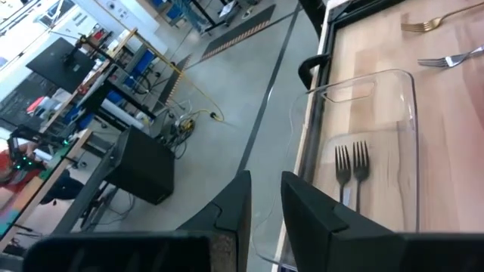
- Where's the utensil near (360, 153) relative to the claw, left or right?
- right
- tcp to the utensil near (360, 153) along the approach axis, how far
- about 249 mm
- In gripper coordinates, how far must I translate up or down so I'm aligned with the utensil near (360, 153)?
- down: 95 mm
